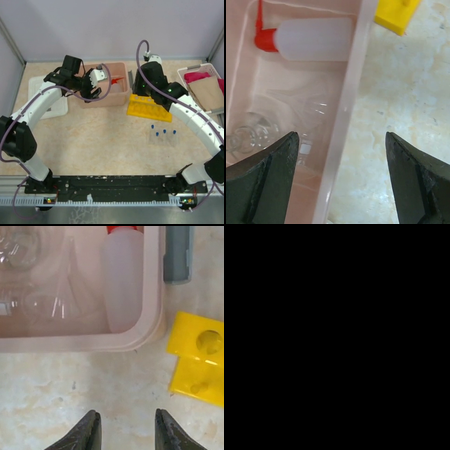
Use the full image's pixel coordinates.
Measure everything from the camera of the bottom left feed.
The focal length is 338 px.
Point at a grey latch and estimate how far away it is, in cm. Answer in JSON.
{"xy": [179, 233], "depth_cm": 26.4}
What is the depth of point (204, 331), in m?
0.291
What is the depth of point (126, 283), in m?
0.360
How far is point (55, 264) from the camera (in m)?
0.436
